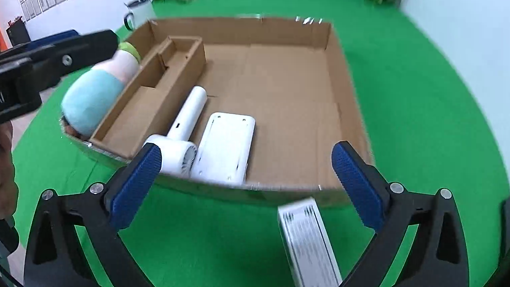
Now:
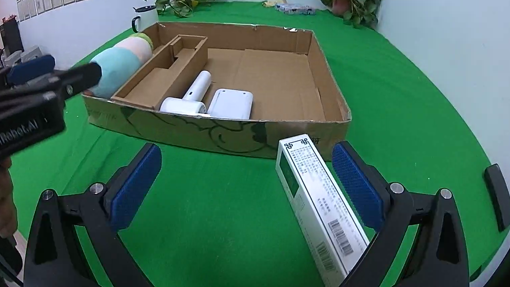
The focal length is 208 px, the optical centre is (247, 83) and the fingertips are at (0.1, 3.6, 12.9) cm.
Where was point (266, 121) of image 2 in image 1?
[262, 190]
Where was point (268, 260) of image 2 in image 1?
out of view
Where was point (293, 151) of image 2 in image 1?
[293, 225]
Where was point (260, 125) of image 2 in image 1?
[255, 191]
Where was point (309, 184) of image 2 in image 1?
[305, 270]
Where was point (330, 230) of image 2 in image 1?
out of view
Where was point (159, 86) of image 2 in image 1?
[143, 115]
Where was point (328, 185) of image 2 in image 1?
[327, 271]
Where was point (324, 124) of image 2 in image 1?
[332, 190]
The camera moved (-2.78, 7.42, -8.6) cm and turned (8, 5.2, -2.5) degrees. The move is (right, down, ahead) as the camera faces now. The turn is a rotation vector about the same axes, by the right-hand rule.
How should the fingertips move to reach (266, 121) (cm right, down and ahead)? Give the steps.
In image 1: (262, 190)
Lens distortion: large, but it mostly cancels out here
Corrected for the turn = (262, 190) rotated by (-8, -5.2, 2.5) degrees = (238, 230)
Disparity in y = 230 - 121 = 109 px
Pixels from centre = 230 - 83 = 147 px
Depth = (focal length * move down - pixels from centre * move ahead) / disparity = (208 * 7.42 - 147 * (-8.6)) / 109 = (1543.36 - (-1264.2)) / 109 = 2807.56 / 109 = 25.8 cm
Right of the camera ≈ 2.5 cm
Down from the camera ≈ 4.7 cm
From the fingertips = (right, down, depth) - fingertips = (2.5, 4.7, 25.8) - (0.1, 3.6, 12.9) = (2.4, 1.1, 12.9) cm
Between the fingers? no
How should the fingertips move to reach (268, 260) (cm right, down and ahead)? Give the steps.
In image 1: out of view, so can't triangulate
Depth ≈ 15.9 cm
Right of the camera ≈ 2.3 cm
Down from the camera ≈ 18.6 cm
From the fingertips = (right, down, depth) - fingertips = (2.3, 18.6, 15.9) - (0.1, 3.6, 12.9) = (2.2, 15.0, 3.0) cm
Between the fingers? no
